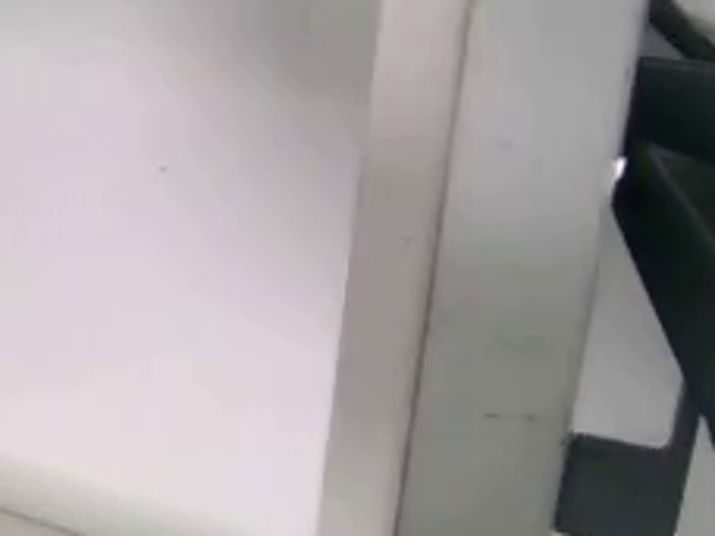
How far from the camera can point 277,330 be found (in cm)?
31.1

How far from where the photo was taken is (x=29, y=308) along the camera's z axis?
1.105 ft

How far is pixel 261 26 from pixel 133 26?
0.138ft

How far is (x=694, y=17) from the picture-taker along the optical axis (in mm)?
420

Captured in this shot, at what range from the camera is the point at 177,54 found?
0.986ft

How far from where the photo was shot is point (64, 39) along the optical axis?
1.017ft

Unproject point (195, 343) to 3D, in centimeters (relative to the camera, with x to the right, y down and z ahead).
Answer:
(-5.2, 2.4, 32.2)

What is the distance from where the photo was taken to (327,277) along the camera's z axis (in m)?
0.302

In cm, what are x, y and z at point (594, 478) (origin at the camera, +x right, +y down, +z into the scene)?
(4.9, 4.5, 23.2)

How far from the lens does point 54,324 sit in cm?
33.5

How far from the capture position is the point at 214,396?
32.3cm

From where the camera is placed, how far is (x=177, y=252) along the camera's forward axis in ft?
1.040

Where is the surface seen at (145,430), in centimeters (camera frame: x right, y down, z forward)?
(-7.0, 5.4, 33.3)
